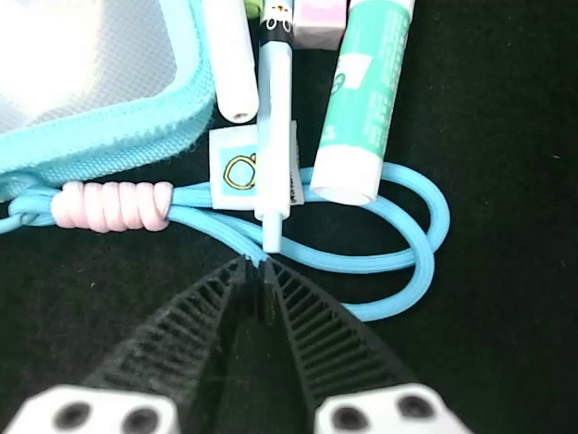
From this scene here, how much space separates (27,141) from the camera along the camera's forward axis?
12.0cm

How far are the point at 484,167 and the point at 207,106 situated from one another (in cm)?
9.4

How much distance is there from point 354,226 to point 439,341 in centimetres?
4.7

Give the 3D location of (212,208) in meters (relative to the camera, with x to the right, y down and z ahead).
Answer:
(-0.026, -0.003, 0.141)

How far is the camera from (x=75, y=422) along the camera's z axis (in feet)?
0.235

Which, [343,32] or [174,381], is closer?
[174,381]

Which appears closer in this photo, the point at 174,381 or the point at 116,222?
the point at 174,381

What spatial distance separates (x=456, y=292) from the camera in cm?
14.2

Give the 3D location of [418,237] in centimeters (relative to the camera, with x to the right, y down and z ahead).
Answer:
(4.1, 0.6, 13.5)

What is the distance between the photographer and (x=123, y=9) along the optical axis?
143 mm

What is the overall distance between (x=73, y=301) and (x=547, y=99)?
17.4cm

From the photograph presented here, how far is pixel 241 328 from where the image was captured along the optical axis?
0.454 feet

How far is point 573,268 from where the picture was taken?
142 millimetres

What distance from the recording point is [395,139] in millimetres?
145

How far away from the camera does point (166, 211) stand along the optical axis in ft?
0.431

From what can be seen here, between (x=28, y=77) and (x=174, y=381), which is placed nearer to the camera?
(x=174, y=381)

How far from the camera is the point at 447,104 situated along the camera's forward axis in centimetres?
14.5

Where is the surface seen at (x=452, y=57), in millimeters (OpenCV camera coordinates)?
(57, -55, 146)

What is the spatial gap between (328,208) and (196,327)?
0.064 meters

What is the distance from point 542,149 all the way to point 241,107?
103 mm

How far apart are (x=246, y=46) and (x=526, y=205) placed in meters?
0.105
